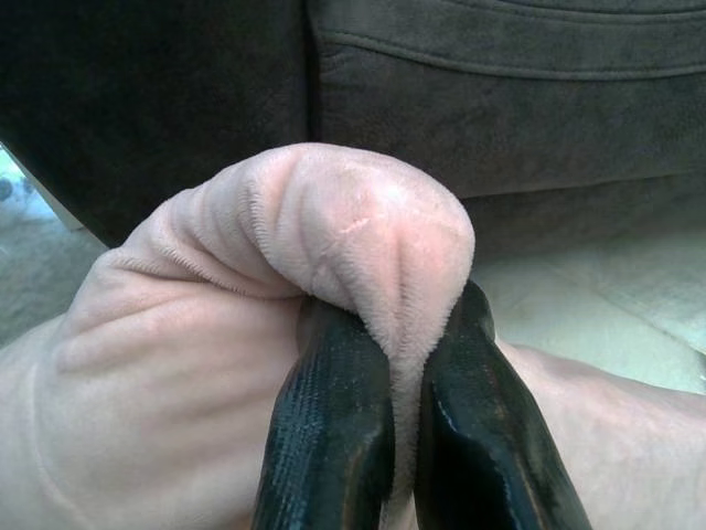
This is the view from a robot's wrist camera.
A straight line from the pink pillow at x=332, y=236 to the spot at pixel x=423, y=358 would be 2.3 cm long.
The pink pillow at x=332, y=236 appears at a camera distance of 7.1 cm.
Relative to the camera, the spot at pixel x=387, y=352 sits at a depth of 6.6 cm.
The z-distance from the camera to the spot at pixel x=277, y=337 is 10.9 cm.
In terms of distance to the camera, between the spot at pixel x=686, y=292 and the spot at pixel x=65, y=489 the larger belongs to the spot at pixel x=686, y=292.
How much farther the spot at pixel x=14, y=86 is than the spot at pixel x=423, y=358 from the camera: 19.9 cm.
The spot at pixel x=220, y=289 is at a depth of 11.1 cm.
